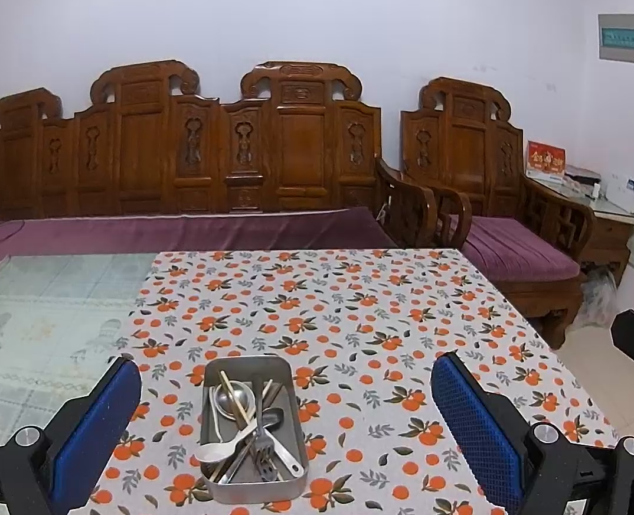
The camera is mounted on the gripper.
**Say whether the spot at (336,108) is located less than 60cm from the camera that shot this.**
nope

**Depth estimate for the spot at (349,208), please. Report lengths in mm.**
1571mm

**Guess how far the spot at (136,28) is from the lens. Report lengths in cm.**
123.5cm

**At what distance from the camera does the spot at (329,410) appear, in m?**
0.494m

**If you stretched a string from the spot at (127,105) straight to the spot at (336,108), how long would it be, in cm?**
92.7cm

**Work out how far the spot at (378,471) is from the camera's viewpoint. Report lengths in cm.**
40.2cm

